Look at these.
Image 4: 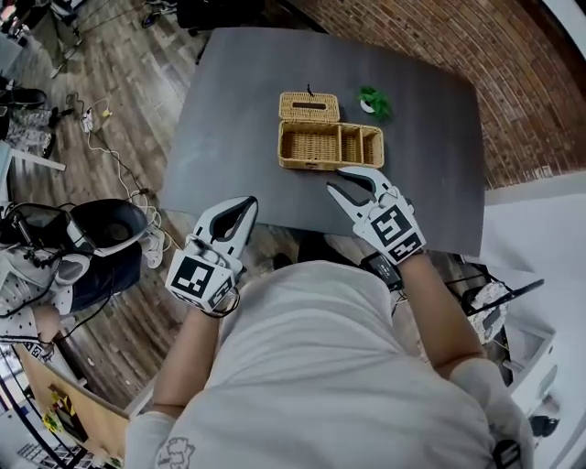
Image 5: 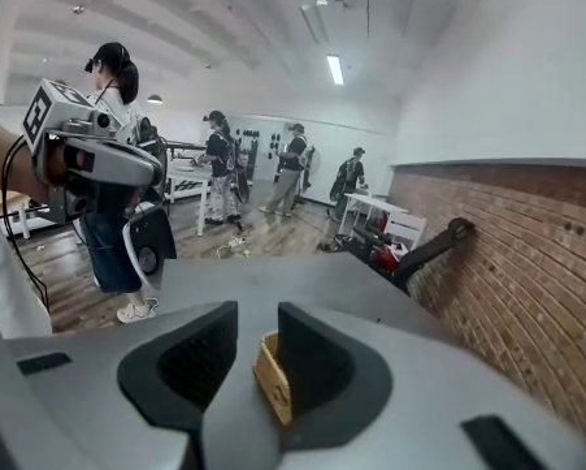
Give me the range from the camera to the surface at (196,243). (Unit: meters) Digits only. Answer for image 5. 2.14
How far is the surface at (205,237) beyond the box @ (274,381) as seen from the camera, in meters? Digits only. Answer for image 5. 2.04
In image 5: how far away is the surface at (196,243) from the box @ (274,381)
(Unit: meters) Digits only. 2.16
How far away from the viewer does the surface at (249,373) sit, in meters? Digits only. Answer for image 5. 0.34
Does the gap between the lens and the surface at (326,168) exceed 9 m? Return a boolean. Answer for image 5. false
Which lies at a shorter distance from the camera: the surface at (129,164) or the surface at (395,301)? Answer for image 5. surface at (129,164)
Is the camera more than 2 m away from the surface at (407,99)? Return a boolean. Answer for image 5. true
